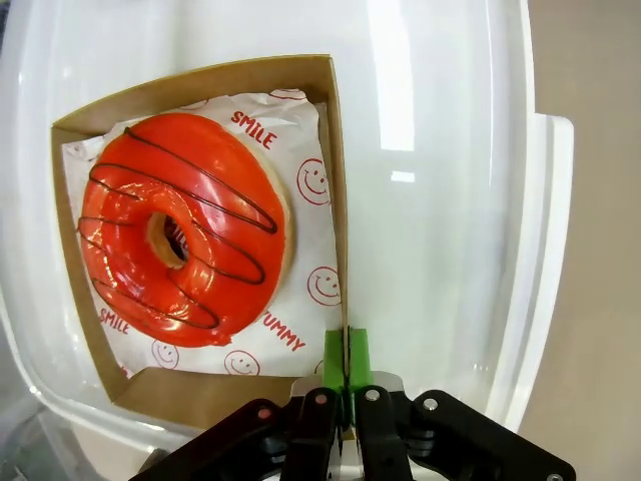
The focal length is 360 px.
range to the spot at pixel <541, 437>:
16.4 centimeters
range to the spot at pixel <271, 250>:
12.4 centimeters
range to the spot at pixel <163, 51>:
14.3 centimeters
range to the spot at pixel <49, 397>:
18.6 centimeters
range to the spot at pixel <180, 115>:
11.9 centimeters
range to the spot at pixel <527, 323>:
12.9 centimeters
